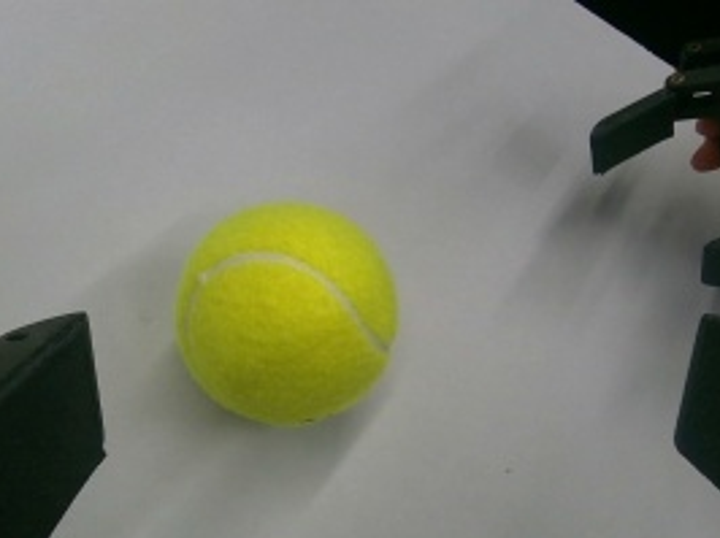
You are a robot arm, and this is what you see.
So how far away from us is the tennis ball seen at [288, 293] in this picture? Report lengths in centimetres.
14.7
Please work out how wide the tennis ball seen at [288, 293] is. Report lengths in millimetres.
60
